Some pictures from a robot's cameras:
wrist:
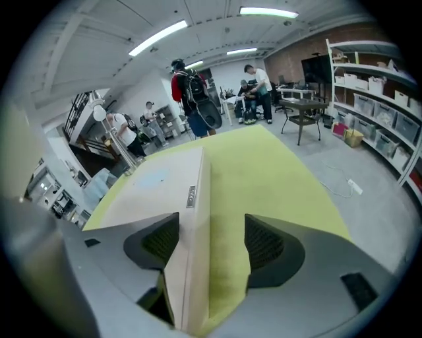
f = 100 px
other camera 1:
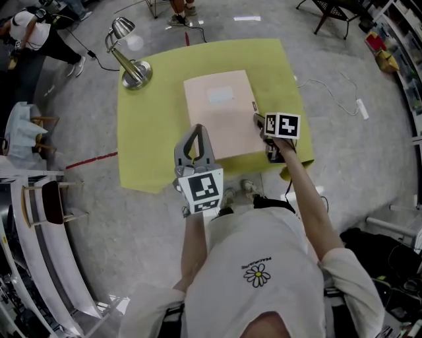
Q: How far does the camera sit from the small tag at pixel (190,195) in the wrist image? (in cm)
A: 14.3 cm.
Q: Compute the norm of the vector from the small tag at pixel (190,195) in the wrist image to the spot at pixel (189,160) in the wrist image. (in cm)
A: 10.1 cm.
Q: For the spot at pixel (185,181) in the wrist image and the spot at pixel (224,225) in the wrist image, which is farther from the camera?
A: The spot at pixel (185,181) in the wrist image.
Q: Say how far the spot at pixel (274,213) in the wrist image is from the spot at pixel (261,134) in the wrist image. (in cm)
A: 30.0 cm.
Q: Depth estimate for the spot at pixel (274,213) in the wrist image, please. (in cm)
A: 13.2 cm.
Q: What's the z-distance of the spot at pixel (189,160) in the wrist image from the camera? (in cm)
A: 22.3 cm.
